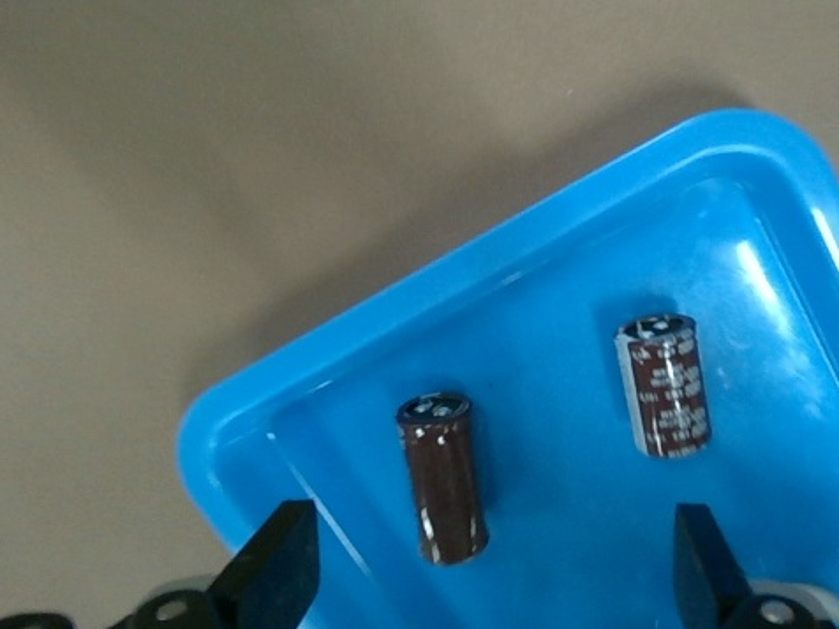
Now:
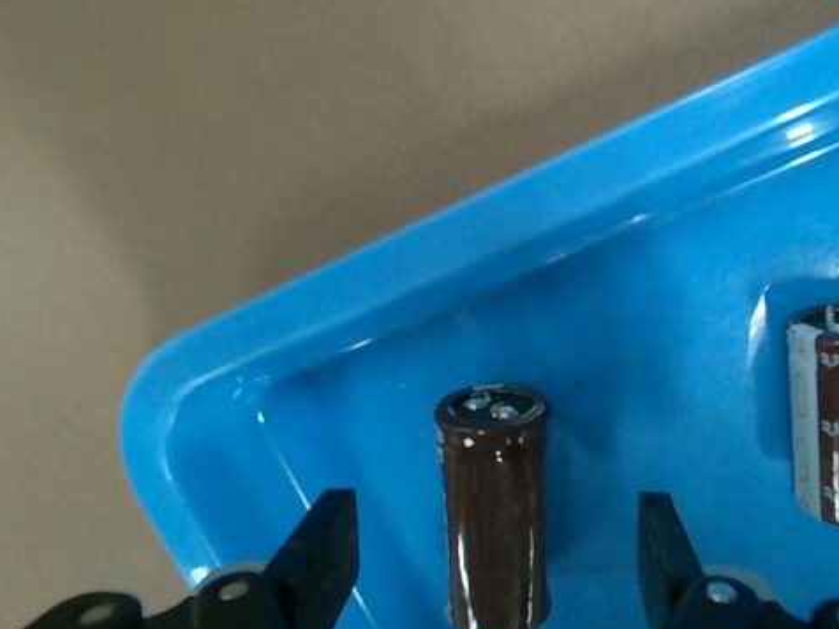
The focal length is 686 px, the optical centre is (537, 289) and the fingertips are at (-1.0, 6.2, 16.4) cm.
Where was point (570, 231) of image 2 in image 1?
[469, 292]
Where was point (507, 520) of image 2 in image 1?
[452, 482]
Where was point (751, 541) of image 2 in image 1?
[615, 475]
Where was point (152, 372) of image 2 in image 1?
[194, 415]
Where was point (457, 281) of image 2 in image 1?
[400, 333]
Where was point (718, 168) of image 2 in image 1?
[559, 244]
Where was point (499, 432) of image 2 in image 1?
[440, 424]
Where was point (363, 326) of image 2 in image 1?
[339, 367]
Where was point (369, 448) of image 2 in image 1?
[350, 446]
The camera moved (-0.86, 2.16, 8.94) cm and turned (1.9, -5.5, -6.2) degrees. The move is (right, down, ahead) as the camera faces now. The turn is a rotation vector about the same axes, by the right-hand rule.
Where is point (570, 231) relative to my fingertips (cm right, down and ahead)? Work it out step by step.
Match in image 1: (469, 292)
Lens distortion: small
Without the rotation = (469, 292) rotated by (-1.9, 5.5, 6.2) degrees = (534, 311)
Disparity in y = 311 − 231 = 80 px
Pixels from centre = 311 − 289 = 22 px
Depth = (focal length × move down − pixels from centre × move ahead) / disparity = (686 × 2.16 − 22 × 8.94) / 80 = (1481.76 − 196.68) / 80 = 1285.08 / 80 = 16.1 cm
Right of the camera = (x − centre x) × depth / focal length = (570 − 537) × 16.1 / 686 = 0.8 cm
Down from the camera = (y − centre y) × depth / focal length = (231 − 289) × 16.1 / 686 = -1.4 cm
Offset = (right, down, depth) − fingertips = (0.8, -1.4, 16.1) − (-1.0, 6.2, 16.4) = (1.8, -7.6, -0.3) cm
Would the fingertips close on that exact spot? no
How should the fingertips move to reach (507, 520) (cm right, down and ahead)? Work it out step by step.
Match in image 1: (452, 482)
Lens distortion: small
Without the rotation = (452, 482) rotated by (-1.9, 5.5, 6.2) degrees = (496, 498)
Disparity in y = 498 − 520 = -22 px
Pixels from centre = 498 − 289 = 209 px
Depth = (focal length × move down − pixels from centre × move ahead) / disparity = (686 × 2.16 − 209 × 8.94) / (-22) = (1481.76 − 1868.46) / (-22) = -386.7 / (-22) = 17.6 cm
Right of the camera = (x − centre x) × depth / focal length = (507 − 537) × 17.6 / 686 = -0.8 cm
Down from the camera = (y − centre y) × depth / focal length = (520 − 289) × 17.6 / 686 = 5.9 cm
Offset = (right, down, depth) − fingertips = (-0.8, 5.9, 17.6) − (-1.0, 6.2, 16.4) = (0.2, -0.3, 1.2) cm
Would the fingertips close on that exact spot? maybe
